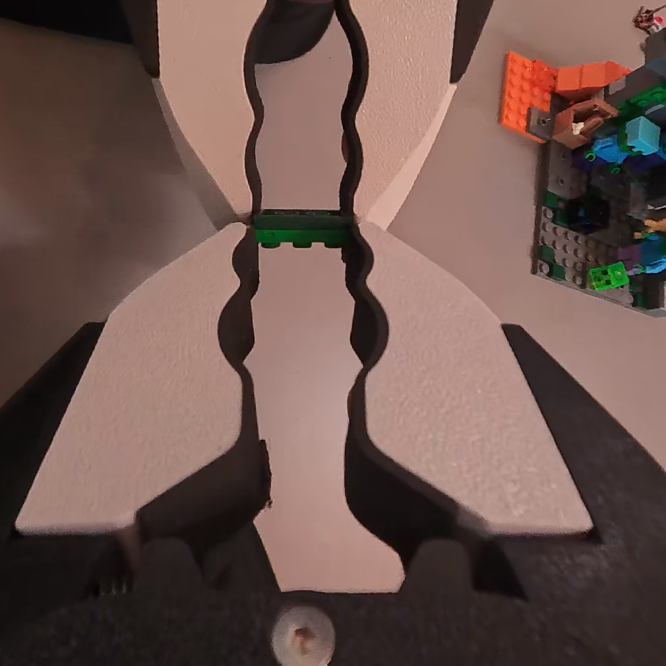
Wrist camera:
camera distance the point at (295, 148) minus the point at (237, 26):
4.9 inches
est. distance the point at (295, 148) to the green plate at (302, 236):
5.0 inches
point-to-point distance the point at (579, 372)–the point at (237, 26):
10.2 inches
the green plate at (302, 236) z-depth:
5.1 inches
the point at (35, 266) camera depth:
7.5 inches
lens-to-point at (579, 372) distance:
11.9 inches
depth reading for the point at (115, 82):
8.1 inches
